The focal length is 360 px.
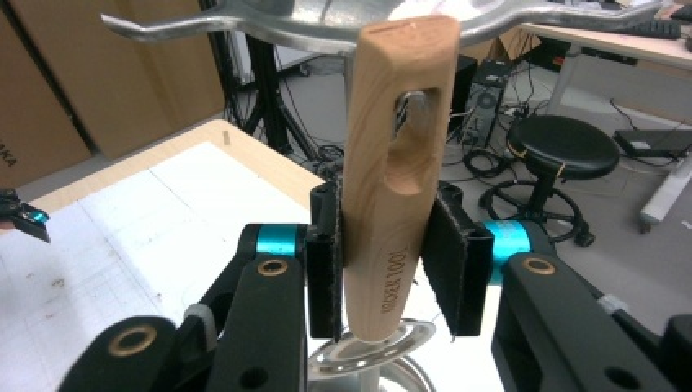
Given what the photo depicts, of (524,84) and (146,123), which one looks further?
(524,84)

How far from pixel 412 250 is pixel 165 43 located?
209.8 cm

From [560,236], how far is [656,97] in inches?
58.45

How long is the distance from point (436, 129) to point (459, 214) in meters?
0.02

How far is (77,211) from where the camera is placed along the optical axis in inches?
24.10

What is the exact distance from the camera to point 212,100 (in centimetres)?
212.8

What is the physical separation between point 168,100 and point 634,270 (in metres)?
2.25

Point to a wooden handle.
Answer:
[399, 123]

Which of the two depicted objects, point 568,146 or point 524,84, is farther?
point 524,84

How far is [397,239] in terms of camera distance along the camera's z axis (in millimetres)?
92

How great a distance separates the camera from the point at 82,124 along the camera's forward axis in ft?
5.65

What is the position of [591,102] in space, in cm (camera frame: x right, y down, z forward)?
(155.8, -59.1, 222.9)

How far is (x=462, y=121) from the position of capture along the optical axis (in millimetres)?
1779

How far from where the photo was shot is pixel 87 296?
48.3 centimetres

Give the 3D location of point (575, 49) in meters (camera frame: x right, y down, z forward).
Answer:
(1.035, -0.656, 1.586)

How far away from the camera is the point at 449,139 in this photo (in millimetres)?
1885

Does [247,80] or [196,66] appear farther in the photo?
[247,80]

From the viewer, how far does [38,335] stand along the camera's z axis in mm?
442
